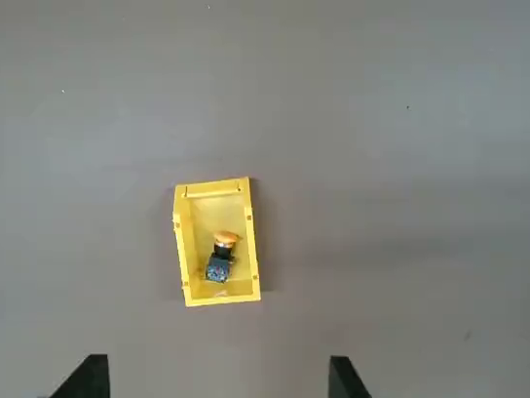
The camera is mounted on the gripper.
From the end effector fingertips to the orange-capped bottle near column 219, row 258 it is 439 mm.
